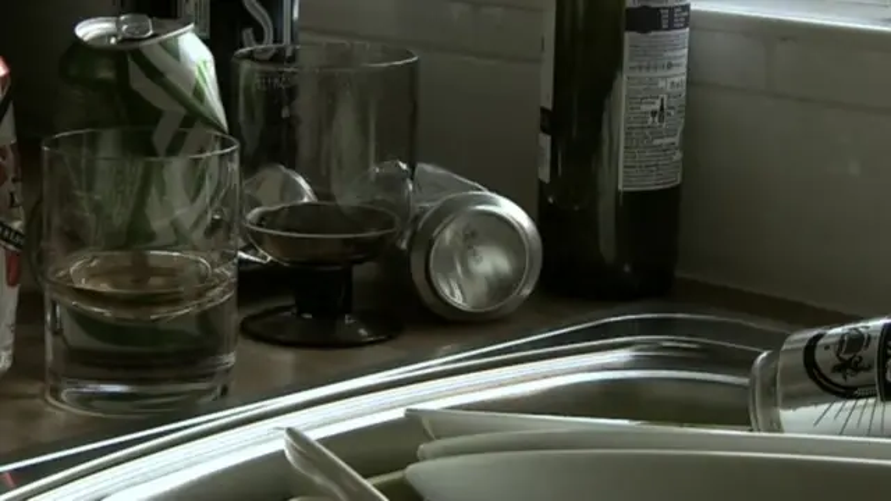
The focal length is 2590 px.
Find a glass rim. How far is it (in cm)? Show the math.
Location: (216, 152)
Edge pixels: (41, 142), (240, 145)
Size in pixels = sqrt((240 - 41)**2 + (145 - 142)**2) = 199 px
True size ~ 7.9 cm
Depth = focal length * true size / size in pixels = 2590 * 7.9 / 199 = 102.8 cm
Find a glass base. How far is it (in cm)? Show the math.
Location: (132, 397)
Edge pixels: (46, 398), (227, 391)
Size in pixels = sqrt((227 - 46)**2 + (398 - 391)**2) = 181 px
True size ~ 7.0 cm
Depth = focal length * true size / size in pixels = 2590 * 7.0 / 181 = 100.2 cm
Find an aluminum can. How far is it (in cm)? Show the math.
Location: (139, 77)
Edge pixels: (60, 67), (219, 88)
Size in pixels = sqrt((219 - 60)**2 + (88 - 67)**2) = 160 px
True size ~ 6.8 cm
Depth = focal length * true size / size in pixels = 2590 * 6.8 / 160 = 110.1 cm
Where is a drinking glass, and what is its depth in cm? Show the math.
Location: (325, 176)
Edge pixels: (319, 345), (330, 42)
Size in pixels = sqrt((330 - 319)**2 + (345 - 42)**2) = 303 px
True size ~ 13.0 cm
Depth = focal length * true size / size in pixels = 2590 * 13.0 / 303 = 111.1 cm
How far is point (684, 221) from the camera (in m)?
1.222
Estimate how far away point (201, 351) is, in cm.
100.8
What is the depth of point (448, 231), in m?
1.120
